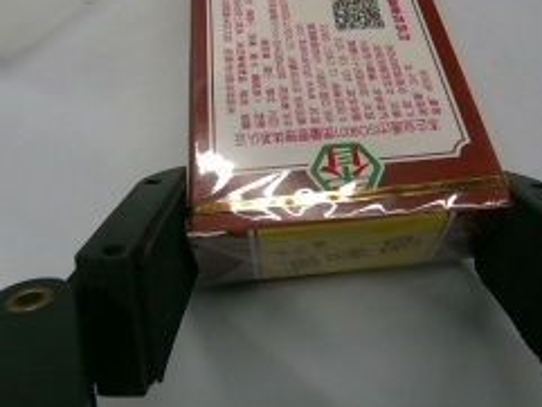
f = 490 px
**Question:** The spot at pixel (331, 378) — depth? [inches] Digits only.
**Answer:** 3.9

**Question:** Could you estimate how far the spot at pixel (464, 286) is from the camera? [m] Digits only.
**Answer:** 0.106

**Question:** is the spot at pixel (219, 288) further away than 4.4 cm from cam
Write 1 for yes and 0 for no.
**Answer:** 1

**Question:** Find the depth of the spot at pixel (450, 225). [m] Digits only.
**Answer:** 0.080

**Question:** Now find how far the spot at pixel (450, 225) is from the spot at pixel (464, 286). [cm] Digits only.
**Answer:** 3.2

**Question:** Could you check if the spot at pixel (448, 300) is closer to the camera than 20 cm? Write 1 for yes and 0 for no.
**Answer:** 1

